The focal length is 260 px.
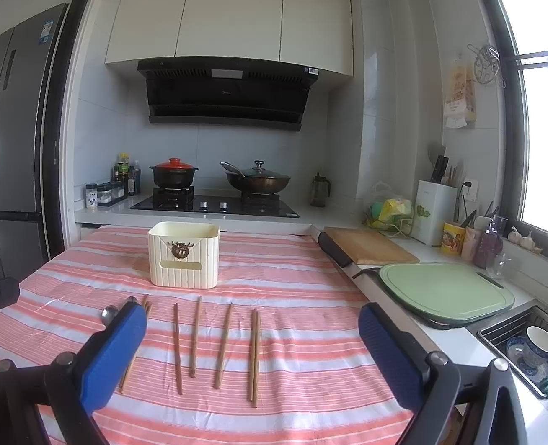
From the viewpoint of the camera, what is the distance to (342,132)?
1.289m

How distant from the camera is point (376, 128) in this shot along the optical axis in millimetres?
1079

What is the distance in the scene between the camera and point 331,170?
1.441 meters

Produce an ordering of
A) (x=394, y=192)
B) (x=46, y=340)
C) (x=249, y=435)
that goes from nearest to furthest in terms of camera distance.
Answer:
(x=249, y=435) → (x=46, y=340) → (x=394, y=192)

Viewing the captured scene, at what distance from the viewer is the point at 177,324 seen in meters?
0.417

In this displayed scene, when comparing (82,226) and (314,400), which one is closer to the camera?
(314,400)

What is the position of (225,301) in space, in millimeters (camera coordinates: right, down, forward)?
(-101, 168, 521)

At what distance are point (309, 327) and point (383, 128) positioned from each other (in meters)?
0.998

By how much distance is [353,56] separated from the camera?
3.554 ft

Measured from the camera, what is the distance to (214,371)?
325 mm

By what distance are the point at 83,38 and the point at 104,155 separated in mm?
648

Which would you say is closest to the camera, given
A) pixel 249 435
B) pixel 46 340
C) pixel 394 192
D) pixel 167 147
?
pixel 249 435

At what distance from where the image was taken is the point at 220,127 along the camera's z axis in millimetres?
1433

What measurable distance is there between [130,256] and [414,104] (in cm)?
124.3

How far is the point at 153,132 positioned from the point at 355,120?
3.747 ft

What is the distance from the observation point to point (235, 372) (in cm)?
33.1

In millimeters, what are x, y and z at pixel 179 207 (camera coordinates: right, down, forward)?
(-424, -69, 1100)

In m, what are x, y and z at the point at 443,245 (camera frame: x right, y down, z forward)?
(0.667, 0.085, 0.848)

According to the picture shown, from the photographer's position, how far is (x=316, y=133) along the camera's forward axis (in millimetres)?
1530

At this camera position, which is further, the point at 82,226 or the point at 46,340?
the point at 82,226

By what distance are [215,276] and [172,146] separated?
1.115 meters

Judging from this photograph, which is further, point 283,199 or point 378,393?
point 283,199

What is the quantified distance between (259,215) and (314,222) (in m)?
0.236
